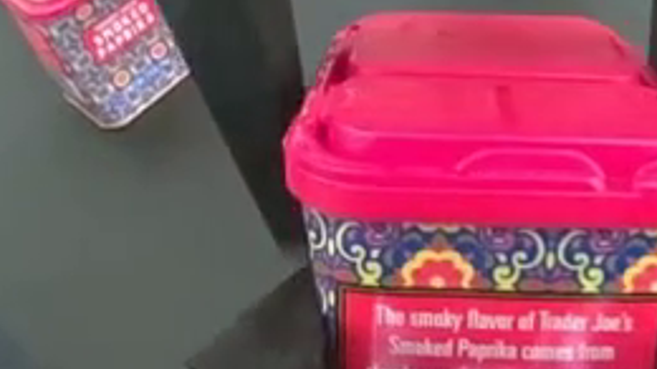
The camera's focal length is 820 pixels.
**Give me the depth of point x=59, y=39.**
36.5 cm

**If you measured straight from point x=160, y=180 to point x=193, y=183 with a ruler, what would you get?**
1.7 cm

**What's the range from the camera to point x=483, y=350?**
8.7 cm

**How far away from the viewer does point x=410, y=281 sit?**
8.5 cm

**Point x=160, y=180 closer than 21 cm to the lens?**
no

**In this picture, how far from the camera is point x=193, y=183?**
38.7 cm

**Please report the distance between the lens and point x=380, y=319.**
8.7 cm

